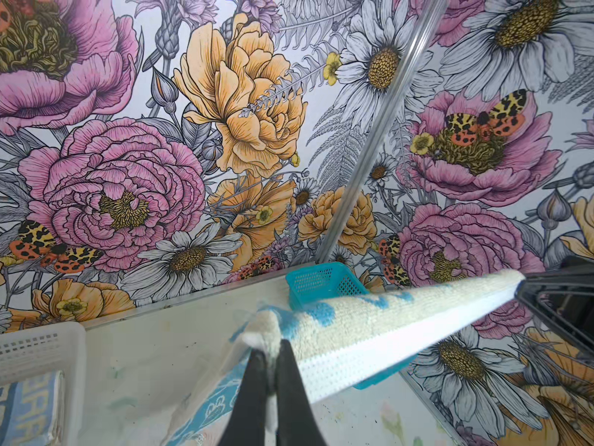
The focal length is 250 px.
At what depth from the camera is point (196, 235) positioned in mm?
668

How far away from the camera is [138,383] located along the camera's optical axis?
0.539 m

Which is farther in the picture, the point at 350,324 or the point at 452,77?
the point at 452,77

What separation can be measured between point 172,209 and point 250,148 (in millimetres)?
239

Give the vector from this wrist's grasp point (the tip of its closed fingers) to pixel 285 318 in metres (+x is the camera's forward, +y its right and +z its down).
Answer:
(0.015, 0.005, -0.009)

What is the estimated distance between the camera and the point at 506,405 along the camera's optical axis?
681mm

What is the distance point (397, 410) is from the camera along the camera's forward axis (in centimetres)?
71.1

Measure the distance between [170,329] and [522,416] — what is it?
2.895ft

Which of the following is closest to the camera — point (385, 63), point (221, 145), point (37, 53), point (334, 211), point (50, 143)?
point (37, 53)

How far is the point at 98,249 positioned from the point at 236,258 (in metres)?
0.381

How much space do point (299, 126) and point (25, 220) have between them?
2.034 feet

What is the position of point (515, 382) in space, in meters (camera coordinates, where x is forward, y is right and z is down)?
(0.663, 0.511, 0.351)

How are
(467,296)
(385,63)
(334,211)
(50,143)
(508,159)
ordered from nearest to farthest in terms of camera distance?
(467,296) → (50,143) → (508,159) → (385,63) → (334,211)

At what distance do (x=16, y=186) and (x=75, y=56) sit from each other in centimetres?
23.7

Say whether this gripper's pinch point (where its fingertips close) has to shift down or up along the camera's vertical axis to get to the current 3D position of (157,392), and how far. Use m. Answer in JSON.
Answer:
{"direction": "down", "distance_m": 0.306}

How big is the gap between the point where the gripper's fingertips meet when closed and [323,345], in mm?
27

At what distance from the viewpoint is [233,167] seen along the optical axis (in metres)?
0.619

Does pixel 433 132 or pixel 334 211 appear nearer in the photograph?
pixel 433 132

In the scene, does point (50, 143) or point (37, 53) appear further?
point (50, 143)

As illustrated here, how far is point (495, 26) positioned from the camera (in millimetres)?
602

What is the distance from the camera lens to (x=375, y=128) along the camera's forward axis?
838 mm

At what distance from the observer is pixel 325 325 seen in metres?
0.117

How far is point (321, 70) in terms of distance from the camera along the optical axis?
613mm

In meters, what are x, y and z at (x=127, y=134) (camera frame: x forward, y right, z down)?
(0.445, -0.327, -0.159)

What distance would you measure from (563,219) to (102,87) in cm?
90.7

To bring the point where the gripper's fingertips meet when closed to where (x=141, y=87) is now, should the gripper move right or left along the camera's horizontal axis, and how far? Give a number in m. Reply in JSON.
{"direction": "left", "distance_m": 0.272}

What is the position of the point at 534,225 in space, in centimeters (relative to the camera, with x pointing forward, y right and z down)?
(60.0, 50.9, 0.3)
